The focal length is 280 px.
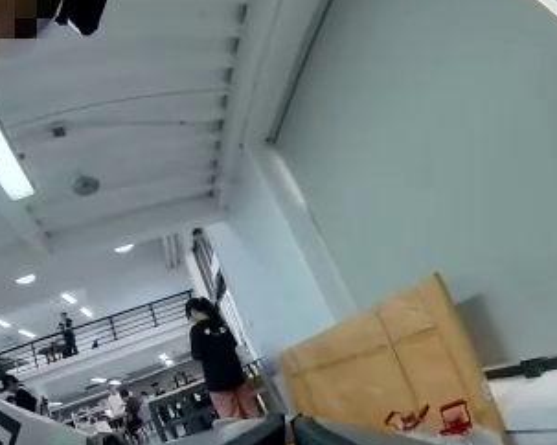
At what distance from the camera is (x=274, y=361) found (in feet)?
9.769

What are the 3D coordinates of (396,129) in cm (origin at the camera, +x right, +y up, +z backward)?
(59.8, 49.6, -137.2)

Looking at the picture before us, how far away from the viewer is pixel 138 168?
2.568 m

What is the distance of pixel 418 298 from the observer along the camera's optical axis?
3.642 ft

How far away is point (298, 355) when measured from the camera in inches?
88.99

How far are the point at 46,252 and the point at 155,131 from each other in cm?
170.9

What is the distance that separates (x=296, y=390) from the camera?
7.997ft

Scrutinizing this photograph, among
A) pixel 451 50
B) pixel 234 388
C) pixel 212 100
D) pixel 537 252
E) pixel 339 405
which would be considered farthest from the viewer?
pixel 212 100

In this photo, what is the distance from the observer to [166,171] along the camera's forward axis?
2794 millimetres

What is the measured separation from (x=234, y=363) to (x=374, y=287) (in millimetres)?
1411

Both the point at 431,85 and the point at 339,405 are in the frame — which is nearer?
the point at 431,85

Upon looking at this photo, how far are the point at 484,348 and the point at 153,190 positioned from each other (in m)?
3.163

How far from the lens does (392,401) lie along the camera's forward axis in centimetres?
127.5

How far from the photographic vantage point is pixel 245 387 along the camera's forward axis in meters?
2.151

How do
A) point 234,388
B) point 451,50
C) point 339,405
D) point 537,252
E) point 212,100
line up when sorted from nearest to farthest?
1. point 537,252
2. point 451,50
3. point 339,405
4. point 234,388
5. point 212,100

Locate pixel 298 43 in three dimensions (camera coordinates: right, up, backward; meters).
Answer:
(0.130, 1.248, -1.818)

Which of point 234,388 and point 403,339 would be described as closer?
point 403,339

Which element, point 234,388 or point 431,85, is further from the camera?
point 234,388

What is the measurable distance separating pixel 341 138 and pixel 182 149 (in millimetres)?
1598

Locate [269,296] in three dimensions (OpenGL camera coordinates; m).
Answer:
(-0.098, -0.766, -2.777)

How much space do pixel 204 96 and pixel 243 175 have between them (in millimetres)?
794

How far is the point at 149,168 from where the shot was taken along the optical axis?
2.638 metres

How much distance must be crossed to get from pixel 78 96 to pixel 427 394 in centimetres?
284.3
